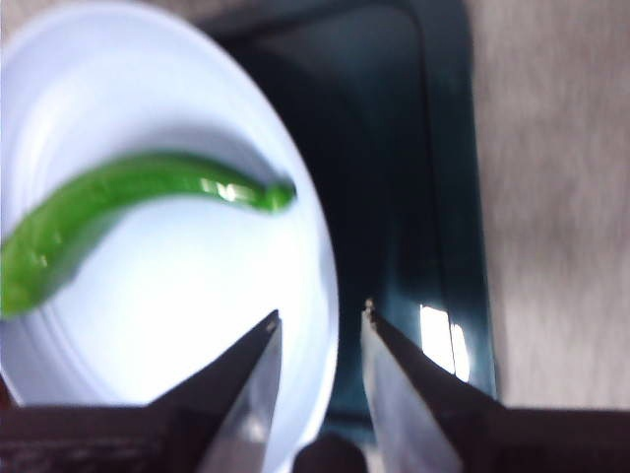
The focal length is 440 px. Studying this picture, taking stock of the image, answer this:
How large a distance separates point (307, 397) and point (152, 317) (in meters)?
0.088

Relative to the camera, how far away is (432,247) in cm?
14.4

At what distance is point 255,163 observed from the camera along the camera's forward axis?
155 mm

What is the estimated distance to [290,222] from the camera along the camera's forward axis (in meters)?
0.158

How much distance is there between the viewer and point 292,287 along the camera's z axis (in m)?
0.165

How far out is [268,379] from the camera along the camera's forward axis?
0.107 m

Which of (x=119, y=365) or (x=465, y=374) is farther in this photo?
(x=119, y=365)

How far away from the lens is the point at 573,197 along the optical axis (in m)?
0.128

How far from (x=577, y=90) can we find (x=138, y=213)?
170 mm

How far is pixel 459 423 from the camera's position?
0.217 ft

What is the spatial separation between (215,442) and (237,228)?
0.353ft

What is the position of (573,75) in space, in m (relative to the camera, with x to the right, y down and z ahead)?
(0.069, -0.044, 0.122)

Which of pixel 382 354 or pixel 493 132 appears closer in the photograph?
pixel 382 354

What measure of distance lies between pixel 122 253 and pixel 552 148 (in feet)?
0.584

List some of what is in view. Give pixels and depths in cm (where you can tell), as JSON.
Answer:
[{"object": "pepper", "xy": [117, 212]}, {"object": "tray", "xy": [433, 198], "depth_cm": 14.1}]

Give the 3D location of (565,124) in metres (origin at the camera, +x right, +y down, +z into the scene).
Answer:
(0.068, -0.031, 0.125)

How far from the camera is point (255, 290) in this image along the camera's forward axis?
17.4 cm
